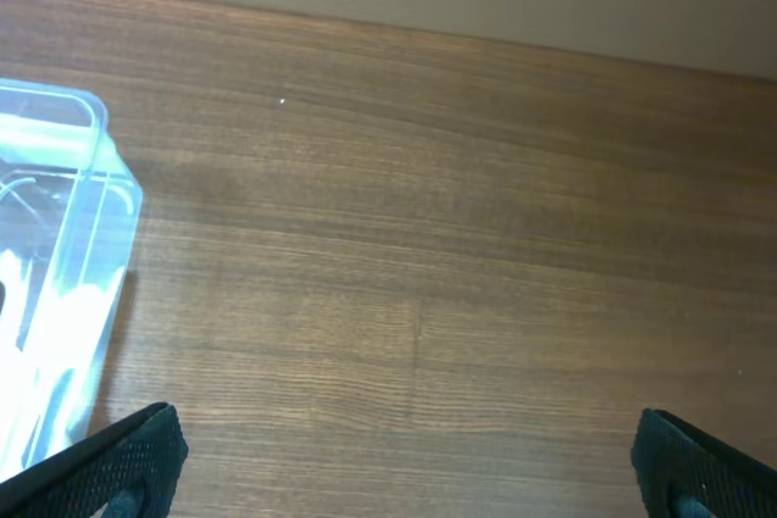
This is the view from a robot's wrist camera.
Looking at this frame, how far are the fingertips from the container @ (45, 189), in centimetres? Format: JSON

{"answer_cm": 40}

